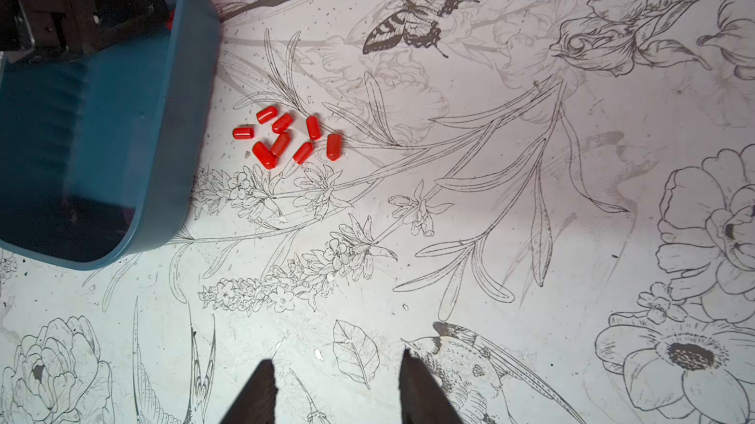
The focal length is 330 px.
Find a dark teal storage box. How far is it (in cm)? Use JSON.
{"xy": [95, 125], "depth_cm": 32.2}
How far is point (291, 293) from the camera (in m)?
0.262
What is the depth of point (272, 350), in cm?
26.1
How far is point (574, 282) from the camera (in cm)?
21.7
